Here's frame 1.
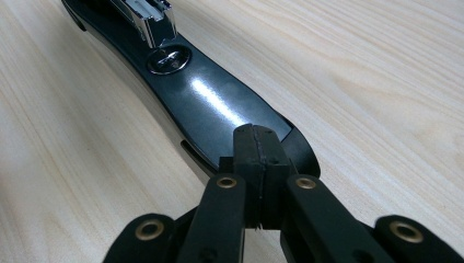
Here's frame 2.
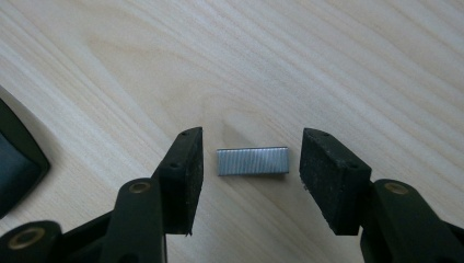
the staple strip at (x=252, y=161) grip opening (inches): 0.5
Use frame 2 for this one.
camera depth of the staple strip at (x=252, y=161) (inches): 4.5
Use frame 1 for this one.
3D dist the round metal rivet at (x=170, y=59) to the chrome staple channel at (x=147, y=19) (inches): 1.1
